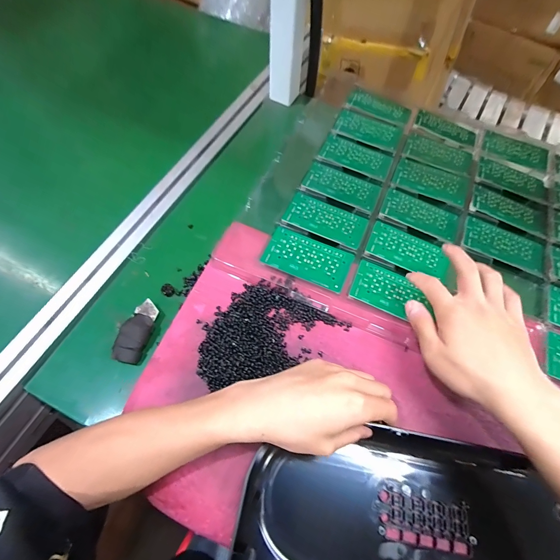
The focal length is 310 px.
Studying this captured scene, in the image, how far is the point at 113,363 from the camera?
0.344m

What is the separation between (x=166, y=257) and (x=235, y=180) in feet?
0.573

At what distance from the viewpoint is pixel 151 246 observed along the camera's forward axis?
41.2cm

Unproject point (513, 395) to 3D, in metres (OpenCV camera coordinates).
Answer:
(0.183, 0.091, 0.235)

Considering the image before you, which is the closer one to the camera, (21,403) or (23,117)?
(21,403)

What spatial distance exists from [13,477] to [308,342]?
291 millimetres

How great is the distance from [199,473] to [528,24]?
2355mm

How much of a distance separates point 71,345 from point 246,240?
0.242m

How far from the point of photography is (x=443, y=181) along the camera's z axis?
48.1 centimetres

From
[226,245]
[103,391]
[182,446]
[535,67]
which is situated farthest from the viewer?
[535,67]

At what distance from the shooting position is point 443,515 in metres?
0.269

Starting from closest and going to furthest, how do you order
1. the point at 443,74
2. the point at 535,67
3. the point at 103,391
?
the point at 103,391 < the point at 443,74 < the point at 535,67

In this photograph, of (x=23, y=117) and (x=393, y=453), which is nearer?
(x=393, y=453)

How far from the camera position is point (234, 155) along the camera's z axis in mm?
524

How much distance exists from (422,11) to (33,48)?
3.008ft

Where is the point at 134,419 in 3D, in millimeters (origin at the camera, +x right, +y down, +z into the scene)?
(-127, 123, 264)

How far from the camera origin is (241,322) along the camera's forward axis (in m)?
0.350

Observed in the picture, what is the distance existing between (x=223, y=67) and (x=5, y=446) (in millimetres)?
827

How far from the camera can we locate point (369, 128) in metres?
0.536

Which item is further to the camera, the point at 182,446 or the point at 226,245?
the point at 226,245

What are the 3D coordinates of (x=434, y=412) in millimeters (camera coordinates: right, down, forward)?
(167, 145, 323)

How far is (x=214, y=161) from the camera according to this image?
1.663 feet

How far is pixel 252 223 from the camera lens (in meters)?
0.447
